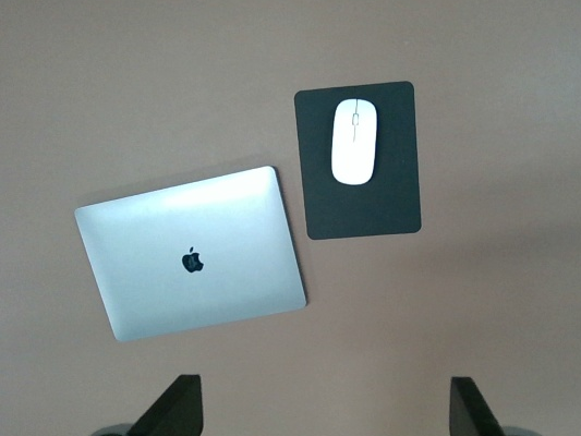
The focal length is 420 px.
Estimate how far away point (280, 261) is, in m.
0.61
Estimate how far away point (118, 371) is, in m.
0.66
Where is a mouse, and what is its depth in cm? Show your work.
Location: (354, 130)
Edge pixels: (351, 184), (356, 98)
Size in pixels = √((356 - 351)² + (184 - 98)²) = 86 px
Actual size ≈ 11.4 cm
Depth = focal length · actual size / size in pixels = 420 · 11.4 / 86 = 55.7 cm
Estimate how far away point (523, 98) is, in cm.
57.3
